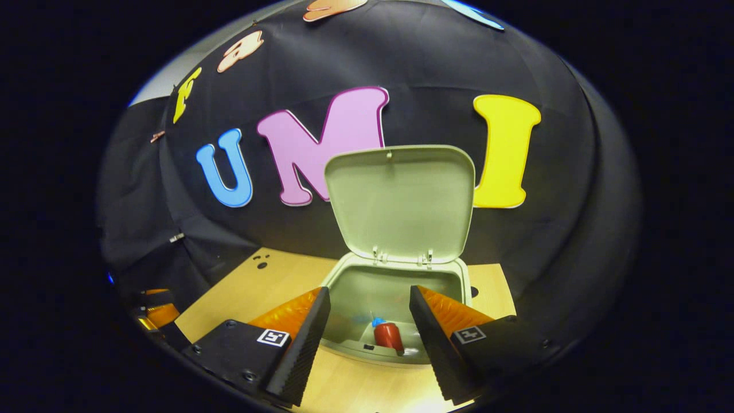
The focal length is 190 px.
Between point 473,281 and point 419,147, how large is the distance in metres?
0.466

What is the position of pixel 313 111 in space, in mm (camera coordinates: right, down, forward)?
(-108, -225, 302)

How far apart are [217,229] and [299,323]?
79.0cm

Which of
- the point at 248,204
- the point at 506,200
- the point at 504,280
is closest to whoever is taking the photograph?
the point at 506,200

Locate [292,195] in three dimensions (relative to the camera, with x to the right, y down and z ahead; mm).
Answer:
(-191, -47, 432)

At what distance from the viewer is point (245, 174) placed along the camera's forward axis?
0.419 m

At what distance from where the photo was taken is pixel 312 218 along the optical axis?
0.472m

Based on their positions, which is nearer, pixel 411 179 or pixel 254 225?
pixel 411 179

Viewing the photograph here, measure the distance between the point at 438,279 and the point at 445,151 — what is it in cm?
20.3

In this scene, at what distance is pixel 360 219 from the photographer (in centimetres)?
23.9

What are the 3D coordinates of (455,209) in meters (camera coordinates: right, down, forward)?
(0.098, -0.003, 0.189)

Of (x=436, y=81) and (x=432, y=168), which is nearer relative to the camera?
(x=432, y=168)

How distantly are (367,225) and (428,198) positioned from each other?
0.297 feet

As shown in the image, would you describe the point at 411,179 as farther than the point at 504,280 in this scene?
No

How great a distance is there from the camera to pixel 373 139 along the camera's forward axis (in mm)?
314

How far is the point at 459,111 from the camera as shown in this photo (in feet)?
0.805

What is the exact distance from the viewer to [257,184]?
17.22 inches

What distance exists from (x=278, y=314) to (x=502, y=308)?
50.6 cm

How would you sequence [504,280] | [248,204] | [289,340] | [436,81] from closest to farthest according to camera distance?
[289,340] → [436,81] → [504,280] → [248,204]

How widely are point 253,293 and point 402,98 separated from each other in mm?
749

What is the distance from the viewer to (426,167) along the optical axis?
0.173 metres

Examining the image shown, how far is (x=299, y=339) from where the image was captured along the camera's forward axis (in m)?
0.067

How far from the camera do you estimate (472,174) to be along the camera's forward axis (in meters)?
0.159
